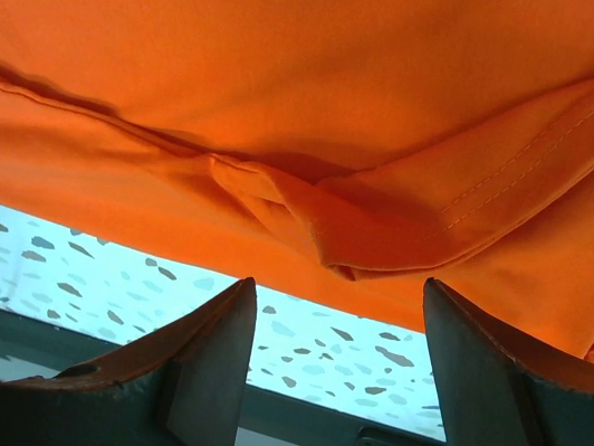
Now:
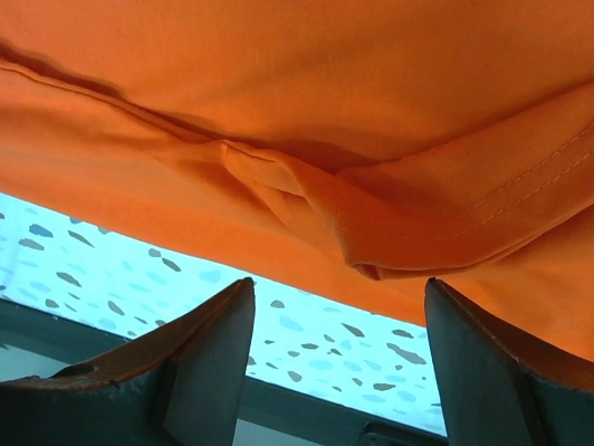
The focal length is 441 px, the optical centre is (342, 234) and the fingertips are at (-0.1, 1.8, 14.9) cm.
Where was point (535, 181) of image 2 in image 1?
[495, 187]
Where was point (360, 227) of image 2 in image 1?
[335, 231]
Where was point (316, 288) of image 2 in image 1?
[304, 293]
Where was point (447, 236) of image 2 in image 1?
[418, 239]
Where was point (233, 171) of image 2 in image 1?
[221, 182]
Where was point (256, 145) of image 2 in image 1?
[241, 158]
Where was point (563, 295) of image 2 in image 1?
[529, 293]
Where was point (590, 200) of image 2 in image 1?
[543, 204]
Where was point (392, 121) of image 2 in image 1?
[369, 132]
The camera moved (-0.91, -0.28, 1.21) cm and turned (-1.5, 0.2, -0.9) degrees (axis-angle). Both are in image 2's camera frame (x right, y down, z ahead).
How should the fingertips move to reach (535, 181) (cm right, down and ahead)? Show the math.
Match in image 1: (495, 187)
Lens distortion: small
With the camera's turn undone = (495, 187) rotated by (1.5, -0.2, 0.9) degrees = (495, 178)
Shift in x = 495 - 535 = -40 px
Pixels from centre = 495 - 342 = 153 px
Depth = (focal length · move right - pixels from centre · move ahead) / shift = (441 · (-0.91) - 153 · 1.21) / (-40) = (-401.31 - 185.13) / (-40) = -586.44 / (-40) = 14.7 cm
Right of the camera = (x - centre x) · depth / focal length = (535 - 342) · 14.7 / 441 = 6.4 cm
Down from the camera = (y - centre y) · depth / focal length = (181 - 234) · 14.7 / 441 = -1.8 cm
Offset = (right, down, depth) - fingertips = (6.4, -1.8, 14.7) - (-0.1, 1.8, 14.9) = (6.5, -3.6, -0.2) cm
Between the fingers? no
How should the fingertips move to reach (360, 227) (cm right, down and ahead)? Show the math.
Match in image 1: (335, 231)
Lens distortion: small
With the camera's turn undone = (335, 231) rotated by (1.5, -0.2, 0.9) degrees = (334, 219)
Shift in x = 334 - 360 = -26 px
Pixels from centre = 334 - 342 = -8 px
Depth = (focal length · move right - pixels from centre · move ahead) / shift = (441 · (-0.91) - (-8) · 1.21) / (-26) = (-401.31 - (-9.68)) / (-26) = -391.63 / (-26) = 15.1 cm
Right of the camera = (x - centre x) · depth / focal length = (360 - 342) · 15.1 / 441 = 0.6 cm
Down from the camera = (y - centre y) · depth / focal length = (227 - 234) · 15.1 / 441 = -0.2 cm
Offset = (right, down, depth) - fingertips = (0.6, -0.2, 15.1) - (-0.1, 1.8, 14.9) = (0.7, -2.0, 0.2) cm
Between the fingers? no
